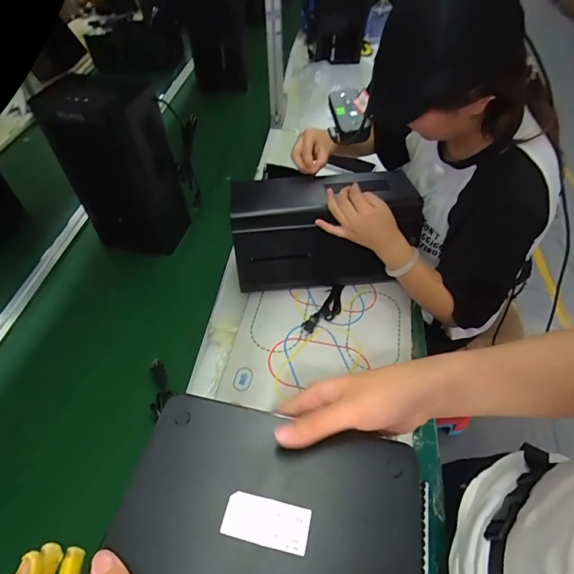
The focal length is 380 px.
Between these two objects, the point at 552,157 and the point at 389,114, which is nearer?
the point at 552,157

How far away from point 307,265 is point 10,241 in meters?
0.820

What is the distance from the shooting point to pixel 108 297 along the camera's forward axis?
975mm

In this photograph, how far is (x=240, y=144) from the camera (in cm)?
152.2

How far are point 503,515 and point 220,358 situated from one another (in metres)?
0.479

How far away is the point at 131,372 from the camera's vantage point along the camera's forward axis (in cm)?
101.3

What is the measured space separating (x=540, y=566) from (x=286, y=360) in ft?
1.525

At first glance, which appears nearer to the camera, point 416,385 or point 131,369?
point 416,385

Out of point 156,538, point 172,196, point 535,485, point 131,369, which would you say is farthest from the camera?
point 131,369

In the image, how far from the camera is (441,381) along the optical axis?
29.3 centimetres

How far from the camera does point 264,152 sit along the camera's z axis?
4.011ft

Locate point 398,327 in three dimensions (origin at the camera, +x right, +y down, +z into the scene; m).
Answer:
(0.220, 0.081, 0.759)

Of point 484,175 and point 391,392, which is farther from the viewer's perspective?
point 484,175

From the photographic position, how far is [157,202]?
2.733 feet

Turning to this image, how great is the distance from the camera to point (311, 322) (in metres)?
0.742

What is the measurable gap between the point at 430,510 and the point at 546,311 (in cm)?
159.1

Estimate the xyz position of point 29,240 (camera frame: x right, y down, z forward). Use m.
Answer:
(-0.711, -0.128, 1.057)

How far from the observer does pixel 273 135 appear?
124.5cm

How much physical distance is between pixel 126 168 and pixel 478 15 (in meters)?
0.626

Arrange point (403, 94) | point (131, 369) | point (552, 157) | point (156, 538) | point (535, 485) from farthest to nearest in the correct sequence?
1. point (131, 369)
2. point (403, 94)
3. point (552, 157)
4. point (535, 485)
5. point (156, 538)

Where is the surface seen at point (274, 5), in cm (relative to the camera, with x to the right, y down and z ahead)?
(-3.4, -78.4, 106.6)

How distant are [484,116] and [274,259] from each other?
16.06 inches

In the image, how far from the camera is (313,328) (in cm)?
75.0
